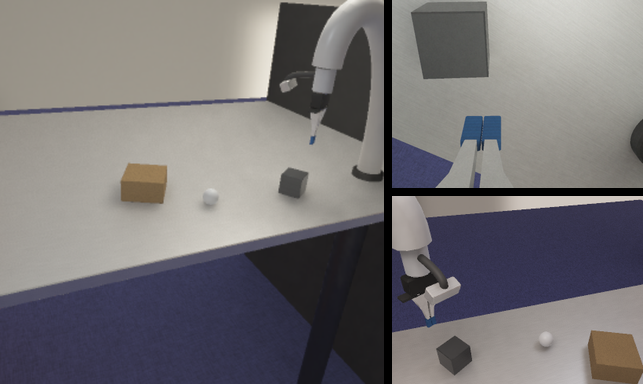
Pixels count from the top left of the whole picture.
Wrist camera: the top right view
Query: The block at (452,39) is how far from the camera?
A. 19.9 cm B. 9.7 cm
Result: A
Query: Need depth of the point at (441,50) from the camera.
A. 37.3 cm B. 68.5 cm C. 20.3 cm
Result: C
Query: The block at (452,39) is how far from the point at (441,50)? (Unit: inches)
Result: 0.5 in.
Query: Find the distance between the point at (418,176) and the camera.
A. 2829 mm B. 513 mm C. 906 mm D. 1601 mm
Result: D
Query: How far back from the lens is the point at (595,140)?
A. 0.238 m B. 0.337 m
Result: B
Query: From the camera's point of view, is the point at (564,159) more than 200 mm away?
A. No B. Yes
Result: B
